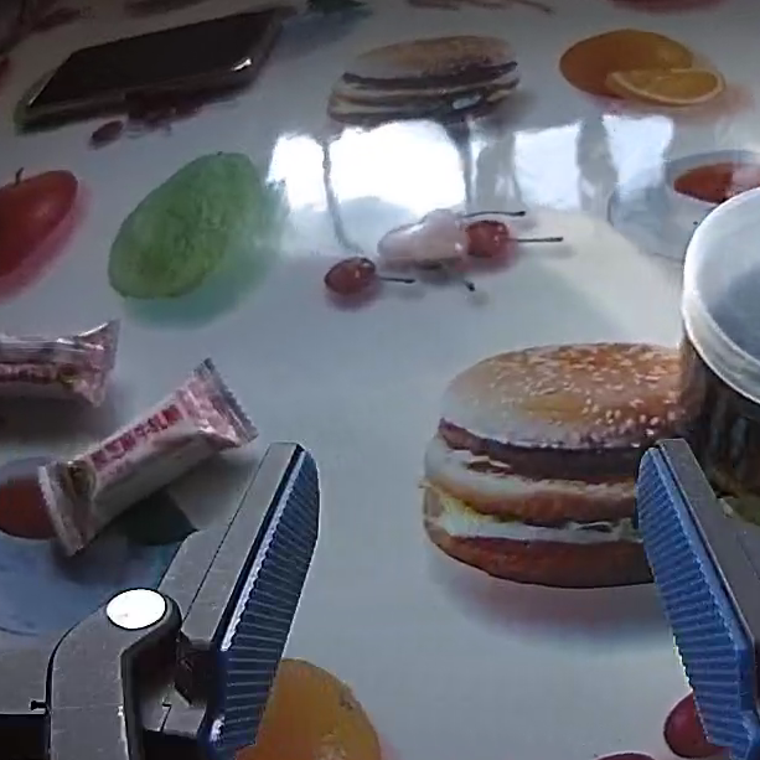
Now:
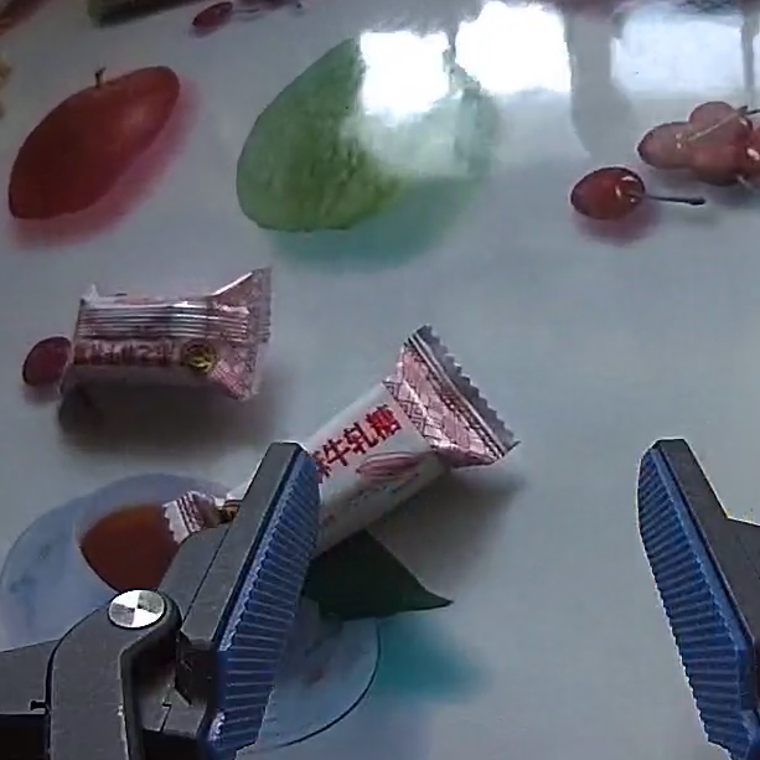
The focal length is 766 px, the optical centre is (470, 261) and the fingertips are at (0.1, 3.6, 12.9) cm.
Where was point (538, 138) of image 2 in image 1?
[314, 236]
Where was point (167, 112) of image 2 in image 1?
[67, 207]
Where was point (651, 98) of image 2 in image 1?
[401, 206]
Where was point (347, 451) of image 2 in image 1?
[148, 432]
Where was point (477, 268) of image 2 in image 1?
[256, 324]
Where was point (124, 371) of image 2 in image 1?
[20, 387]
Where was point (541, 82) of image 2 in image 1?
[321, 198]
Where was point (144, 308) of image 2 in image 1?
[36, 343]
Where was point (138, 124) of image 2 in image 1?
[44, 215]
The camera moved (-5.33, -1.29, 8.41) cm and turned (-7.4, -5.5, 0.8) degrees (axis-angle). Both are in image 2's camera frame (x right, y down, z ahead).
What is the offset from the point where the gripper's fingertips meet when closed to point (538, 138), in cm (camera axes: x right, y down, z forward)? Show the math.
Match in image 1: (314, 236)
Lens distortion: small
Corrected for the turn = (314, 236) rotated by (7.4, 5.5, -0.8) degrees = (387, 139)
Disparity in x = 387 - 538 = -151 px
Pixels from centre = 387 - 470 = -83 px
Depth = (focal length * move right - pixels from centre * move ahead) / disparity = (766 * (-5.33) - (-83) * 8.41) / (-151) = (-4082.78 - (-698.03)) / (-151) = -3384.75 / (-151) = 22.4 cm
Right of the camera = (x - centre x) * depth / focal length = (538 - 470) * 22.4 / 766 = 2.0 cm
Down from the camera = (y - centre y) * depth / focal length = (138 - 261) * 22.4 / 766 = -3.6 cm
From the fingertips = (right, down, depth) - fingertips = (2.0, -3.6, 22.4) - (0.1, 3.6, 12.9) = (1.9, -7.2, 9.5) cm
Between the fingers? no
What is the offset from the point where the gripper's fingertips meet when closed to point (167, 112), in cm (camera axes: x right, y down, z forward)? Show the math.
Match in image 1: (67, 207)
Lens distortion: too large to triangulate
Estimated depth: about 26.9 cm
Right of the camera: about -11.4 cm
Down from the camera: about -5.6 cm
From the fingertips = (right, down, depth) - fingertips = (-11.4, -5.6, 26.9) - (0.1, 3.6, 12.9) = (-11.5, -9.2, 14.0) cm
Between the fingers? no
